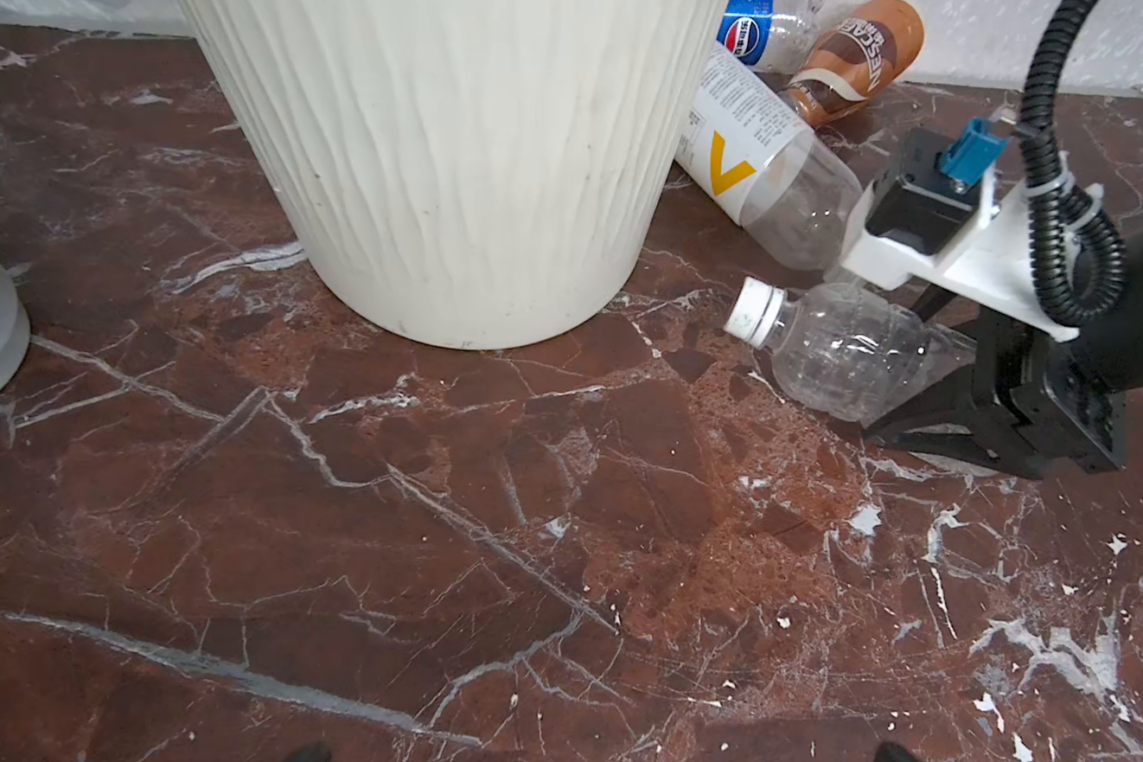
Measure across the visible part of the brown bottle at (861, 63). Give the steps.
Physical size ≈ 5.5 cm
Endpoints: (832, 29), (883, 88)
Size in pixels = sqrt((883 - 832)^2 + (88 - 29)^2) = 78 px
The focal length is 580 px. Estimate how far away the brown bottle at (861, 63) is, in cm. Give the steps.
Depth = focal length * physical size / size in pixels = 580 * 5.5 / 78 = 40.9 cm
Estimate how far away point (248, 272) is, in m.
0.337
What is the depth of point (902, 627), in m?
0.303
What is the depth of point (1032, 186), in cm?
20.0
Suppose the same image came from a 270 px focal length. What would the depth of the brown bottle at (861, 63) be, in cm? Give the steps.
Depth = focal length * physical size / size in pixels = 270 * 5.5 / 78 = 19.0 cm
